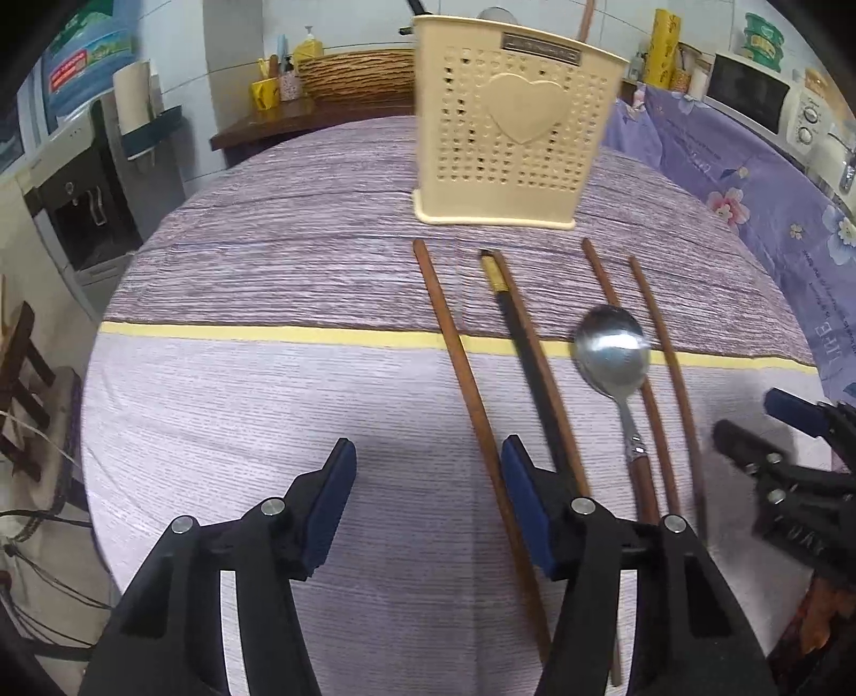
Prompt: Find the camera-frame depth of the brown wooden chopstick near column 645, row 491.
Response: 11.4 centimetres.

